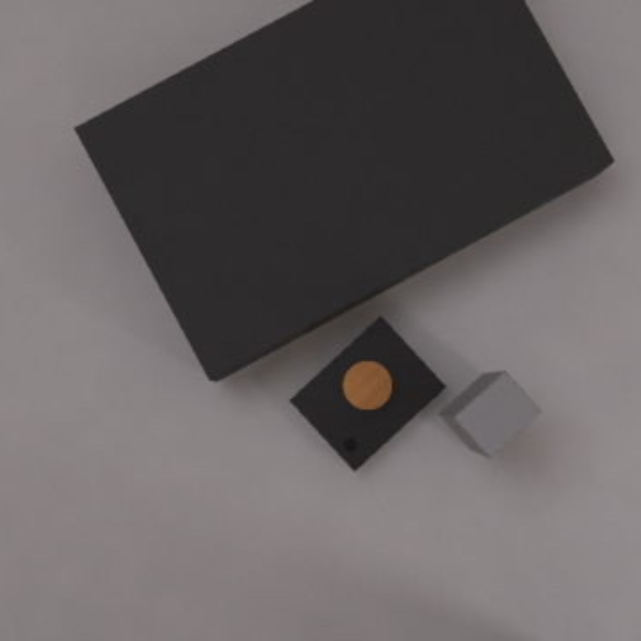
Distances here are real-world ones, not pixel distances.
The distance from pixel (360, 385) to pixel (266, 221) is 106 mm.
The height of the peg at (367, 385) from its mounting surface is 10 mm.
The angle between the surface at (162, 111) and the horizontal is 0°.
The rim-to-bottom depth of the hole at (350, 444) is 11 mm.
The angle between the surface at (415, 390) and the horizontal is 0°.
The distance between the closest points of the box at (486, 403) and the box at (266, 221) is 69 mm.
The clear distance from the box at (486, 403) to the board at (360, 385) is 9 mm.
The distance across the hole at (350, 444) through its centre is 7 mm.
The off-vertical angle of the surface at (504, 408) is 90°.
